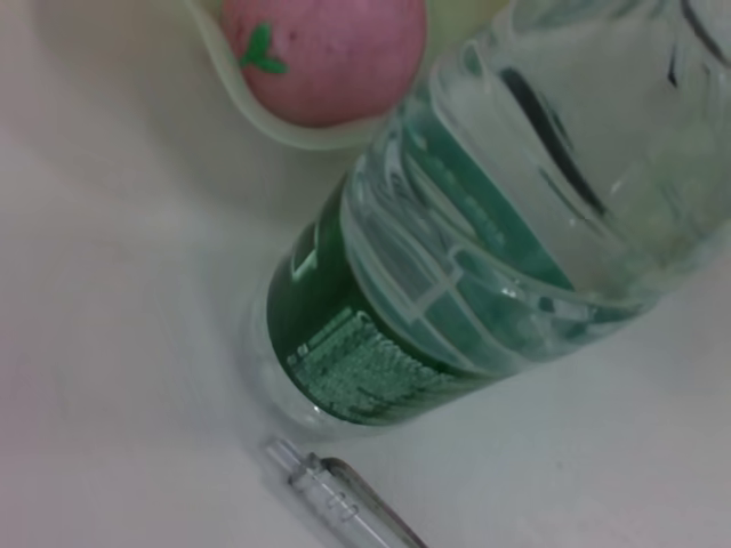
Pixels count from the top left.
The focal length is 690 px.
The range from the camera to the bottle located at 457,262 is twelve centimetres.
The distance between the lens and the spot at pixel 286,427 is twenty centimetres.
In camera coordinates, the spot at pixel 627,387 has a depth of twenty-six centimetres.
